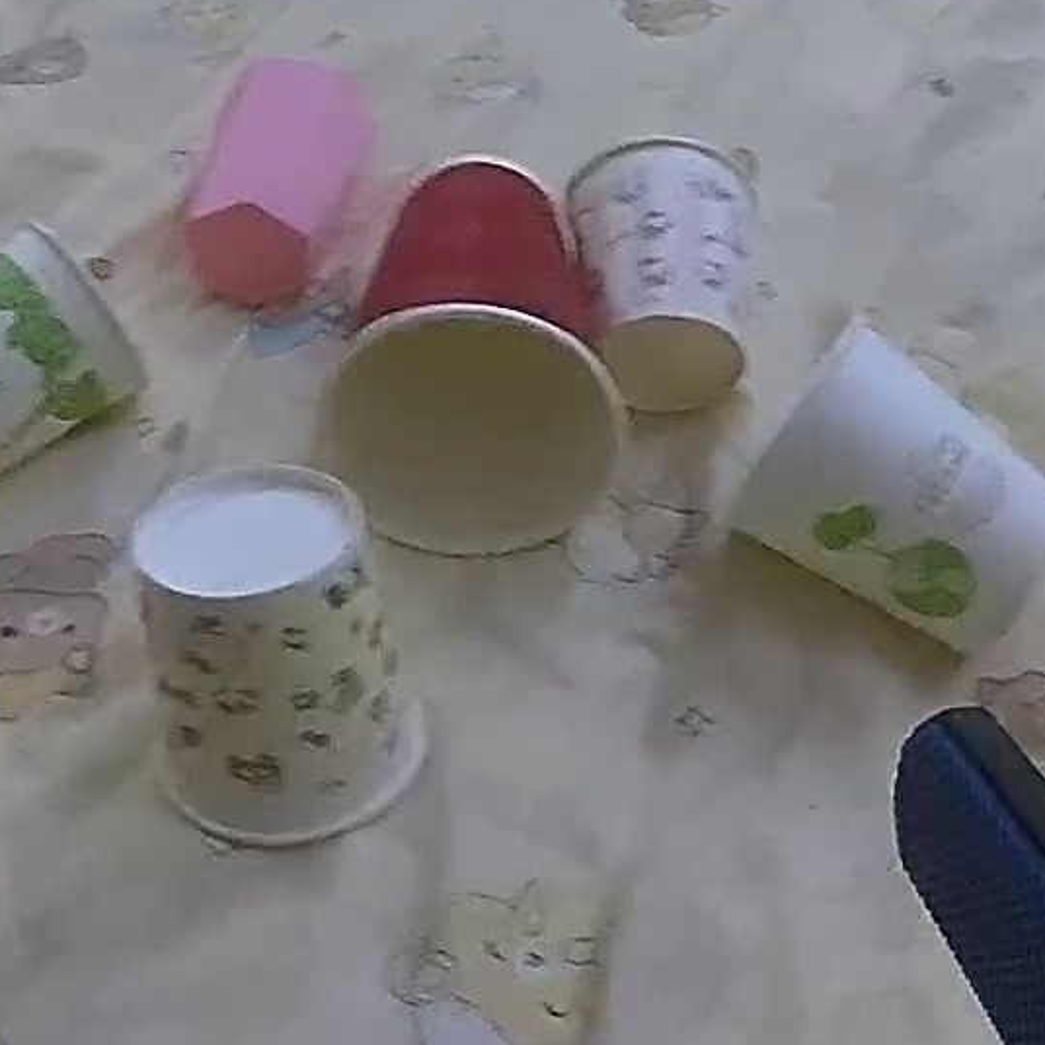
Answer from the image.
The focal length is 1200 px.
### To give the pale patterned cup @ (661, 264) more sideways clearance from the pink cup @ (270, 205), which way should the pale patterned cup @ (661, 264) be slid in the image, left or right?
Right

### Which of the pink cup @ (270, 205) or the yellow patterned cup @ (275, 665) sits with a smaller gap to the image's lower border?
The yellow patterned cup

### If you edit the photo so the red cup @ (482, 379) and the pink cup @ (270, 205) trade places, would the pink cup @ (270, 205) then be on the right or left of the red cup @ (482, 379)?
Right

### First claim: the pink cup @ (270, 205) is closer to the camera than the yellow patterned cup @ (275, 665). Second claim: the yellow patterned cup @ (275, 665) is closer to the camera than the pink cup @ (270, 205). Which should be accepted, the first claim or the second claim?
The second claim

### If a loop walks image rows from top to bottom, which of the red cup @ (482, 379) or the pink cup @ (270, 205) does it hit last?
The red cup

